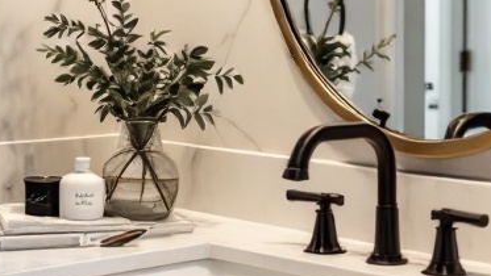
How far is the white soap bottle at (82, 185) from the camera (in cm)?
185.9
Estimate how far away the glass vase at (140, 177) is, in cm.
196.1
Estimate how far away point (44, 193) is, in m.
1.880
